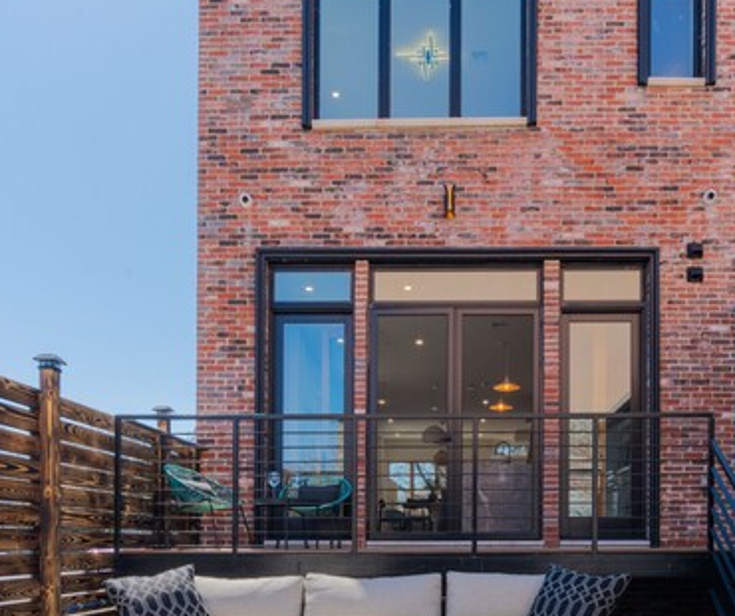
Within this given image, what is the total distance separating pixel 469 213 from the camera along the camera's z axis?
349 inches

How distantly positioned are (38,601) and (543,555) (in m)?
3.10

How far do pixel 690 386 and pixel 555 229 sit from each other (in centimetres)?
166

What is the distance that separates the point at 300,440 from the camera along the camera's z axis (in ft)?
28.7

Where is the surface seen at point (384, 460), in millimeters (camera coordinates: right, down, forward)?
(137, 1187, 8676)

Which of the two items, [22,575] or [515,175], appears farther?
[515,175]

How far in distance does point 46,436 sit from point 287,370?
2.69 metres

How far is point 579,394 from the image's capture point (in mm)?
8774

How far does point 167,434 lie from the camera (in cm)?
847

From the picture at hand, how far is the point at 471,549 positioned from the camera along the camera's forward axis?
24.2 ft

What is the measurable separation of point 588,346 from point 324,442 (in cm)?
225

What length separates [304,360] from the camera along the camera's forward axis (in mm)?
9018

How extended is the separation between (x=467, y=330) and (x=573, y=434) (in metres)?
1.17

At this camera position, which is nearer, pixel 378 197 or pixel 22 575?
pixel 22 575

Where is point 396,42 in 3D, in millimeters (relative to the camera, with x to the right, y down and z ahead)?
(240, -2194, 9102)

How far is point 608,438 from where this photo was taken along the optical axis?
28.3ft

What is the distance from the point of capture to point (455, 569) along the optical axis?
719 cm

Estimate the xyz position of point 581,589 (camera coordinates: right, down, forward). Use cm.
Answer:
(114, 150, 587)

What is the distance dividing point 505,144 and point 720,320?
2.24 meters

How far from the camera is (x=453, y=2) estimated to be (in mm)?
9080

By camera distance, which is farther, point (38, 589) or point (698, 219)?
point (698, 219)
